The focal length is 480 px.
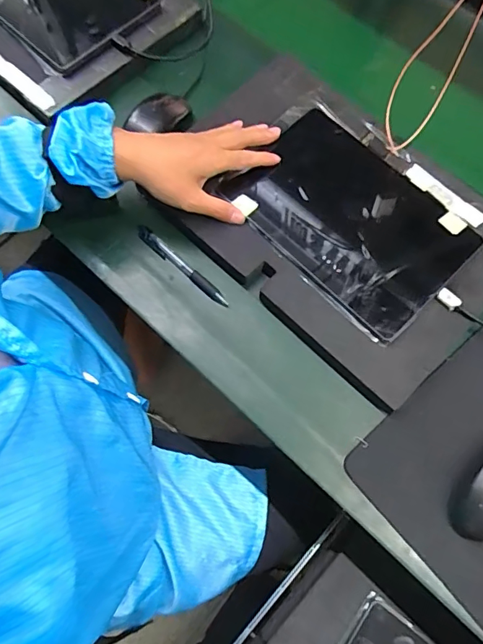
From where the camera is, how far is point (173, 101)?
588mm

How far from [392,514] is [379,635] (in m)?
0.17

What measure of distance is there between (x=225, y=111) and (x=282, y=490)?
1.651 ft

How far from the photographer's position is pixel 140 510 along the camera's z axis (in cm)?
49.2

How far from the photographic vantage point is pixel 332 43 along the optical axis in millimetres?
689

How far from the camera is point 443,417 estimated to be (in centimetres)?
47.8

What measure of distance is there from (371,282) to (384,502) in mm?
572

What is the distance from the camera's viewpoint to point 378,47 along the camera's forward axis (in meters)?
0.67

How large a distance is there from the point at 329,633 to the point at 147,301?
1.340ft

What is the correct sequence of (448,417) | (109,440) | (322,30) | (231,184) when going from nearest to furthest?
(109,440)
(448,417)
(231,184)
(322,30)

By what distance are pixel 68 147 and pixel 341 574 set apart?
0.54 m

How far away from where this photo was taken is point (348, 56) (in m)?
0.69

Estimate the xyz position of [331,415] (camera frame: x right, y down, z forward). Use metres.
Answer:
(0.092, 0.095, 0.486)

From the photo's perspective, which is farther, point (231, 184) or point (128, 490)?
point (231, 184)

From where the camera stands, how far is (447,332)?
492 millimetres

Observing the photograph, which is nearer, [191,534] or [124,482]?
[124,482]

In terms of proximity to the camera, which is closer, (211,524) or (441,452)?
(441,452)

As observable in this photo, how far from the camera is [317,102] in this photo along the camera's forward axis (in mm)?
570

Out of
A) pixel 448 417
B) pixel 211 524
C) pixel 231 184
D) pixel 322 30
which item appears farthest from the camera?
pixel 322 30

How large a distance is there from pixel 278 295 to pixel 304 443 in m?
0.15

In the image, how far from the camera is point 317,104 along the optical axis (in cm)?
56.9

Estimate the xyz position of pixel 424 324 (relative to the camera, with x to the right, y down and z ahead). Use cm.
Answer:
(19.0, 0.3, 49.6)

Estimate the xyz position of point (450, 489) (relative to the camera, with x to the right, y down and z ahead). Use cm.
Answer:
(20.0, 16.0, 45.7)
